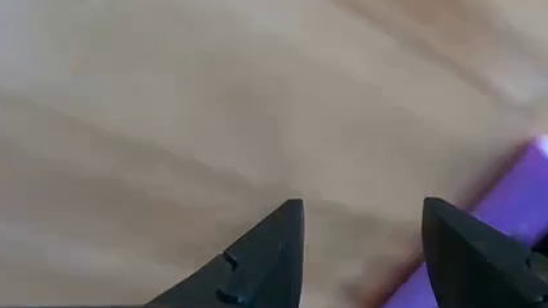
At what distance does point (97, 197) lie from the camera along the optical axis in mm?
115

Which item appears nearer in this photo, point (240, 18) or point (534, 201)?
point (240, 18)

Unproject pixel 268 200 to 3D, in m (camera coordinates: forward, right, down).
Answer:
(0.119, -0.001, 0.013)

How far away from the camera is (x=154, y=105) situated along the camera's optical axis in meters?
0.101

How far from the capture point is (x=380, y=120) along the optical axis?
0.107 meters

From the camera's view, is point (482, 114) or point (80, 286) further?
point (80, 286)

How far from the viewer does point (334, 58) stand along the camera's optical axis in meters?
0.096

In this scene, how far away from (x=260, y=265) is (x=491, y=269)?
0.038m

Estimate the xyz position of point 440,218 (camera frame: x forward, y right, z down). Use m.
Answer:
(0.087, 0.036, 0.014)

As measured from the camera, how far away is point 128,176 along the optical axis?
0.366ft

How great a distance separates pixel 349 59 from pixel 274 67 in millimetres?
17

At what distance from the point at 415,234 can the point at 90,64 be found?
0.333 ft

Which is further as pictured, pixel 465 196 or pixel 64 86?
pixel 465 196

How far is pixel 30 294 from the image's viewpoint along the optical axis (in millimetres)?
133

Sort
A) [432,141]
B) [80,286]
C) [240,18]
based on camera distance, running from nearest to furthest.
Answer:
[240,18], [432,141], [80,286]

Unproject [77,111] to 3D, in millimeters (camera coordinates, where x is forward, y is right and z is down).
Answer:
(101, -44, -10)

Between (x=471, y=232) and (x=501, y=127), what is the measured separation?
0.149 feet

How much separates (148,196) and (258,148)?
32 millimetres

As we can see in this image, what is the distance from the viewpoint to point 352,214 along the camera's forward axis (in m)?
0.124

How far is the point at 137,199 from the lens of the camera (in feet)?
0.380

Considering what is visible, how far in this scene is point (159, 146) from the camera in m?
0.107

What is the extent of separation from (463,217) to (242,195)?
0.058m

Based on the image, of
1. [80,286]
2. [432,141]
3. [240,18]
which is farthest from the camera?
[80,286]
